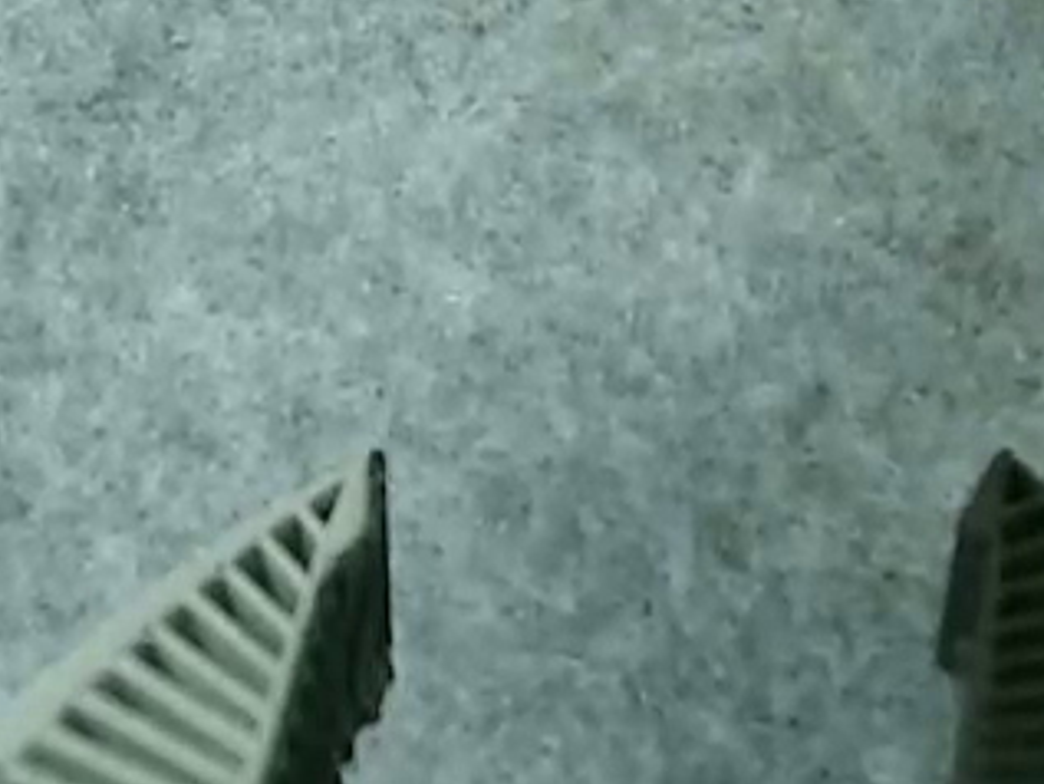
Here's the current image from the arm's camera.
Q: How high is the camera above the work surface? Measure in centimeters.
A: about 16.5 centimetres
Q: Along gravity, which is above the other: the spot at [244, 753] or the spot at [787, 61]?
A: the spot at [244, 753]
